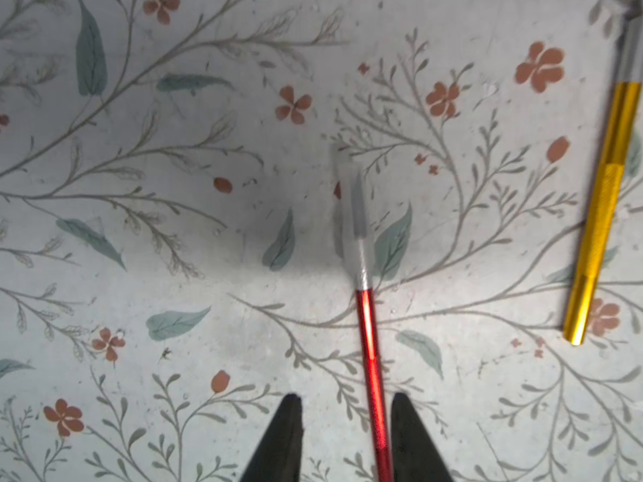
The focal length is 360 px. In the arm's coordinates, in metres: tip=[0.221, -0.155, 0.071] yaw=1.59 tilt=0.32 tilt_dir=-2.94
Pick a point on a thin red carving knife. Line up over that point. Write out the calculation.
Thin red carving knife: pixel (369, 369)
Going straight down, the gripper lands at: (349, 310)
Offset right in the picture ≈ 0.009 m
Offset up in the picture ≈ -0.021 m
Picture right, in the arm's axes = (cos(yaw), sin(yaw)) = (cos(1.59), sin(1.59)) = (-0.019, 1.000)
Picture up, in the arm's axes = (-sin(yaw), cos(yaw)) = (-1.000, -0.019)
Move = offset right × picture right + offset up × picture up = 0.009 × (-0.019, 1.000) + (-0.021) × (-1.000, -0.019) = (0.021, 0.009) m
New position = tip + move = (0.221, -0.155) + (0.021, 0.009) = (0.242, -0.146) m
Length of the move = √(0.021² + 0.009²) = 0.023 m
Lined up to begin with (within 0.02 m)? 0.023 ≥ 0.02, so no
